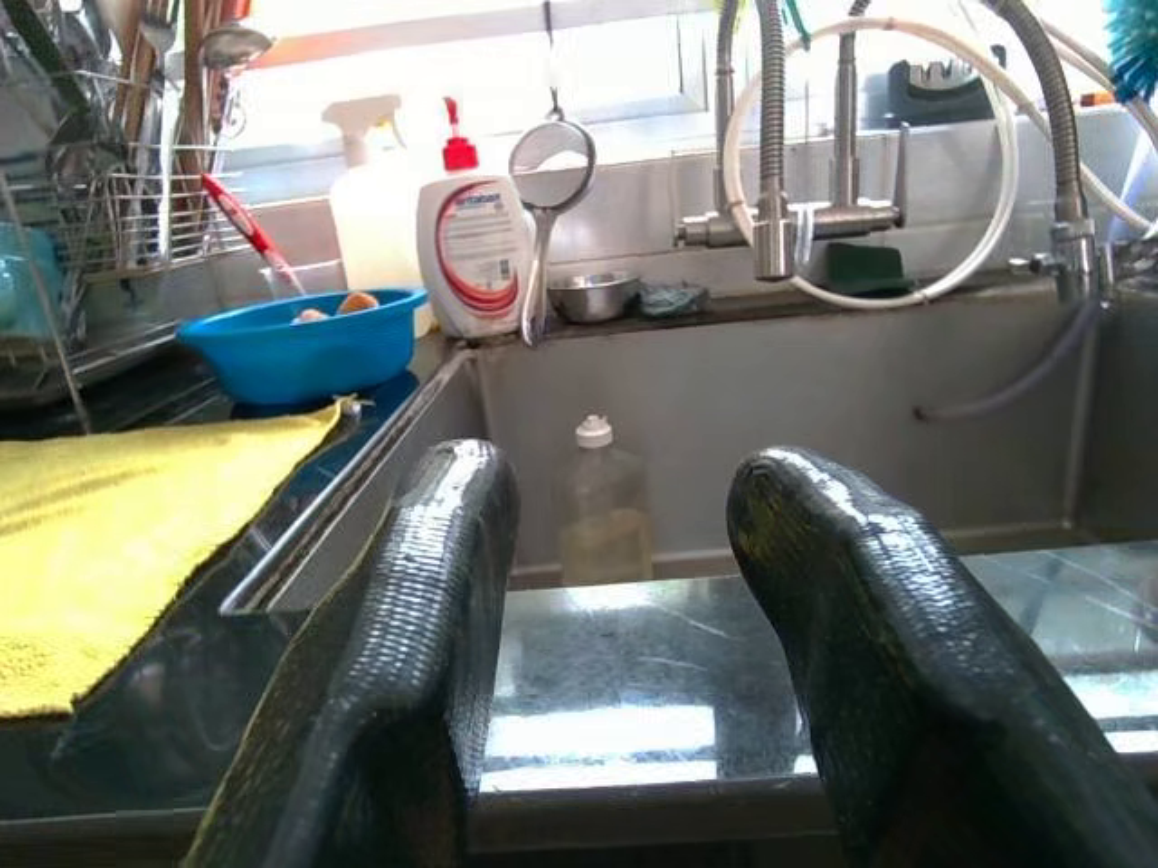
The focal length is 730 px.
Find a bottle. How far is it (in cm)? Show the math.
Location: (605, 528)
Edge pixels: (558, 502), (645, 495)
Size in pixels = √((645 - 558)² + (502 - 495)²) = 87 px
Actual size ≈ 7.2 cm
Distance from the camera = focal length × actual size / size in pixels = 730 × 7.2 / 87 = 60.4 cm
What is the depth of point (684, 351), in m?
0.612
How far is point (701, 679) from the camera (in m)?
0.169
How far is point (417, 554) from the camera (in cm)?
6.7
